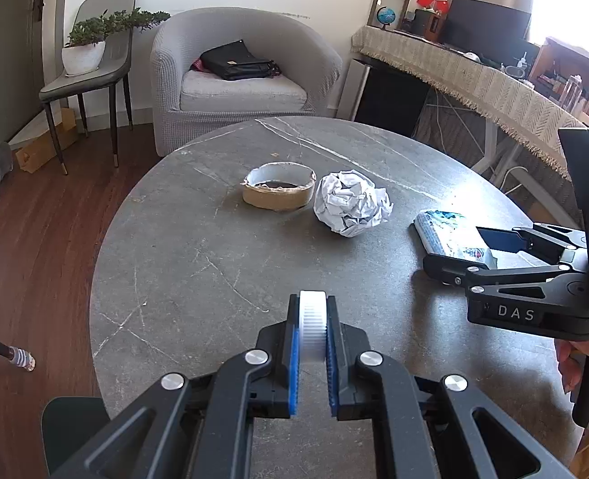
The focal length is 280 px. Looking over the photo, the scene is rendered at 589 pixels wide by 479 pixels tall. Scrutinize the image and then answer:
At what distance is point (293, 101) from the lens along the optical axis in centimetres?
95.5

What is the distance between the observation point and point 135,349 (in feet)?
0.39

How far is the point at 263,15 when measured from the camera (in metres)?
1.04

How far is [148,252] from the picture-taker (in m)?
0.16

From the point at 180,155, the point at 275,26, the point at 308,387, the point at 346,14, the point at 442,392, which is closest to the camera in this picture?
the point at 442,392

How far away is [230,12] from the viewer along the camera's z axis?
99.4 centimetres

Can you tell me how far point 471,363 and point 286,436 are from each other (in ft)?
0.41

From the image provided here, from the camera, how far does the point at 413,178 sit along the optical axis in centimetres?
29.0

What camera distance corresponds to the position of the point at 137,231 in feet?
0.57

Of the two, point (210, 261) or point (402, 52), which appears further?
point (402, 52)

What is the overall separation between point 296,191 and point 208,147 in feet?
0.40

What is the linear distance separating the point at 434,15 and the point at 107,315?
190.5 centimetres

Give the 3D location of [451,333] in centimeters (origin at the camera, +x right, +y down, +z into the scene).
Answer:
(10.3, 6.3, 15.5)

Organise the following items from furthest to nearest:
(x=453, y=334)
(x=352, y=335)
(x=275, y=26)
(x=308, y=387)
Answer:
1. (x=275, y=26)
2. (x=453, y=334)
3. (x=308, y=387)
4. (x=352, y=335)

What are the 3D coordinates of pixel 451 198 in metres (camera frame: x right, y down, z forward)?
(0.178, -0.046, 0.277)

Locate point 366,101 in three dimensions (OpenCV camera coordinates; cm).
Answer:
(39.5, -77.0, 138.1)

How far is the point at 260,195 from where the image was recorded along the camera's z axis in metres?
0.20

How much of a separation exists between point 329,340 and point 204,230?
128mm

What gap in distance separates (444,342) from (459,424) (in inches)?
4.81

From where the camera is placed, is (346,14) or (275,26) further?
(346,14)

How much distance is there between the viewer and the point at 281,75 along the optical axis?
107.8 cm

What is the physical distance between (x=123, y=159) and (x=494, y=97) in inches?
61.06
